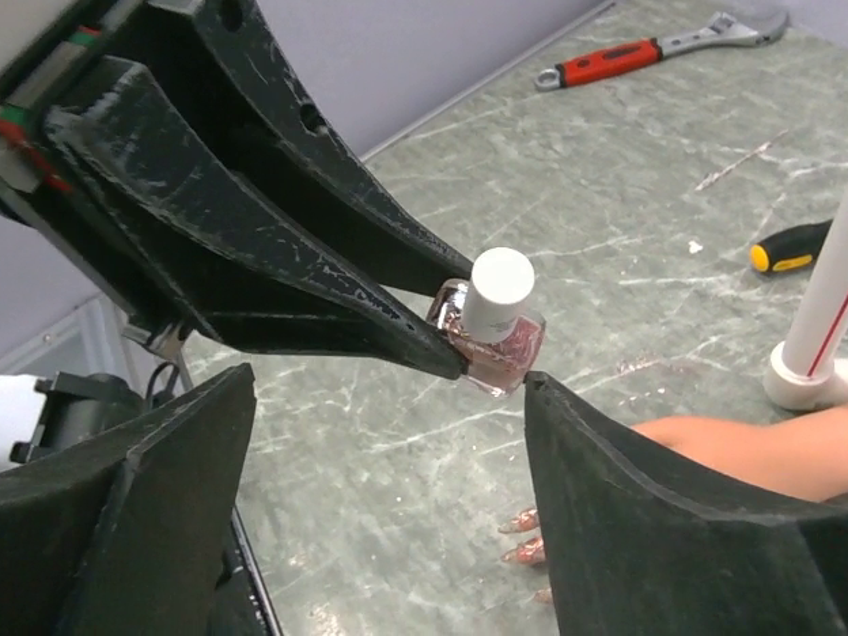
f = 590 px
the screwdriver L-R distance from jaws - 28 centimeters to the right.
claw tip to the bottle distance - 3 centimeters.
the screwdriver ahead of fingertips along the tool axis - 23 centimeters.
